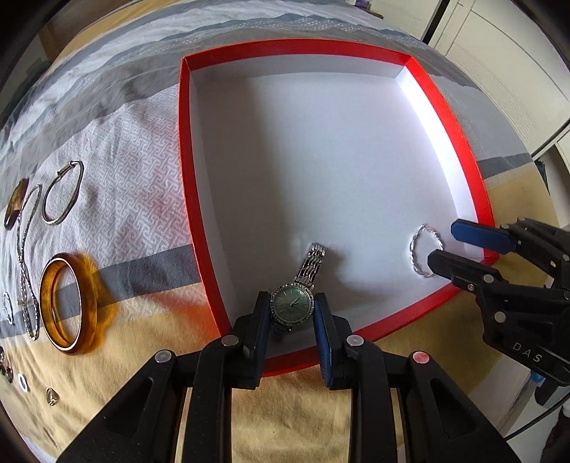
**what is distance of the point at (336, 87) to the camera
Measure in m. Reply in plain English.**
The estimated depth of the point at (336, 87) from the camera is 0.169 meters.

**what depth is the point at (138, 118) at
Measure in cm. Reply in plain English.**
The estimated depth of the point at (138, 118) from the camera is 13.9 centimeters.

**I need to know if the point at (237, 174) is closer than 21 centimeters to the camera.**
yes

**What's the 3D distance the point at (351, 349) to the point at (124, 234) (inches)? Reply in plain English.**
Taking depth into account, the point at (351, 349) and the point at (124, 234) are 5.5 inches apart.

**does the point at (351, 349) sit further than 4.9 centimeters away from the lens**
yes

